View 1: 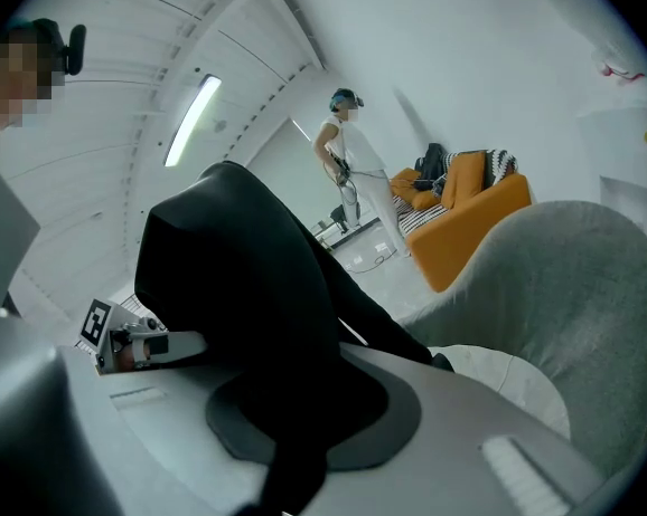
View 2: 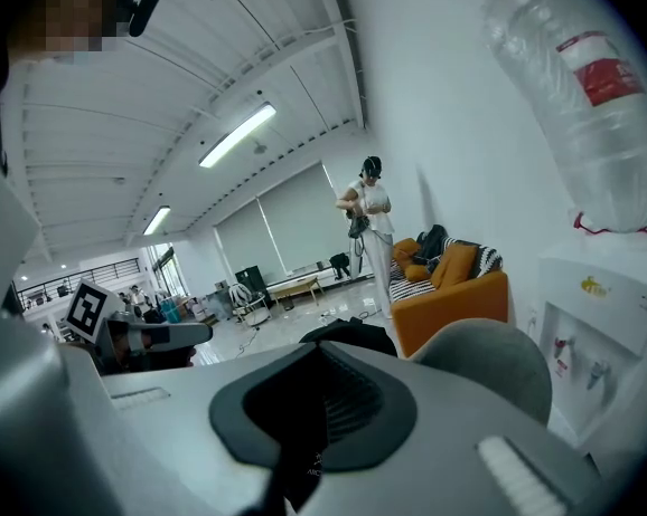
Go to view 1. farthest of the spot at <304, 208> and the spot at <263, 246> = The spot at <304, 208>.
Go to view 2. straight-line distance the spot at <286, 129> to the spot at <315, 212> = 164cm.
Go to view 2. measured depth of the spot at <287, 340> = 200cm.
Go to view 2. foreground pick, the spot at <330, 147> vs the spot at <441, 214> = The spot at <441, 214>.
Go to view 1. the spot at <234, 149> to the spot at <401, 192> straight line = 336cm.
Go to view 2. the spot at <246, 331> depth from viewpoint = 267cm.
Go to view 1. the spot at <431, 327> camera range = 30cm.
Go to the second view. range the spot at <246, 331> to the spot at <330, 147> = 376cm.
